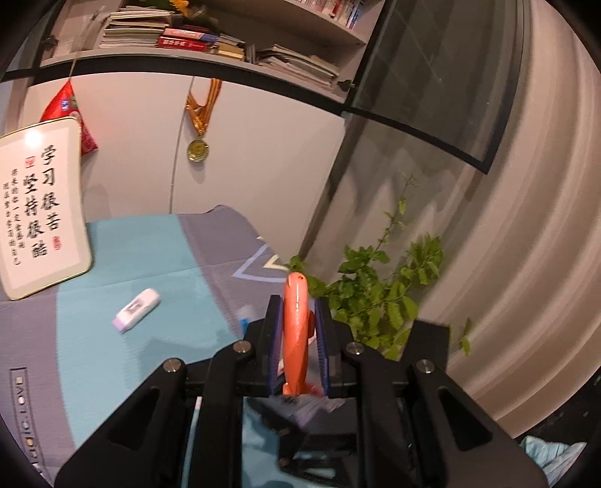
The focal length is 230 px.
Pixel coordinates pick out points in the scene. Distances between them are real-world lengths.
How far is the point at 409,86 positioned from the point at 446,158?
25.9 centimetres

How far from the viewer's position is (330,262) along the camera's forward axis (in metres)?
1.00

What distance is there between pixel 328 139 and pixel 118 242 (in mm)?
693

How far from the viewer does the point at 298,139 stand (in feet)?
2.22

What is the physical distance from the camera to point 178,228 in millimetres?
414

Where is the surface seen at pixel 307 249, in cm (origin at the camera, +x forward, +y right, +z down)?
(104.7, 2.5, 1.8)

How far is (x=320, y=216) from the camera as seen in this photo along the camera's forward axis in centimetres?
96.2

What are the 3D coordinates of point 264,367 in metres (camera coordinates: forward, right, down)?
(0.070, -0.013, 0.042)

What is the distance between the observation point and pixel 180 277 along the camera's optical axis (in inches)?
12.52

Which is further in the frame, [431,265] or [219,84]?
[431,265]

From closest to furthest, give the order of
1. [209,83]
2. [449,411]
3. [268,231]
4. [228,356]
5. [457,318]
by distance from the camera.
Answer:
1. [449,411]
2. [228,356]
3. [209,83]
4. [457,318]
5. [268,231]

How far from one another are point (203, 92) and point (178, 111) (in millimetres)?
76

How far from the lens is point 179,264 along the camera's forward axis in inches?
13.34

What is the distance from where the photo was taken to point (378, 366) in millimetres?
66

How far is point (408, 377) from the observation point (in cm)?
6.3

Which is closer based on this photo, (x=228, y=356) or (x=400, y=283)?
(x=228, y=356)

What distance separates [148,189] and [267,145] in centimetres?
36.8
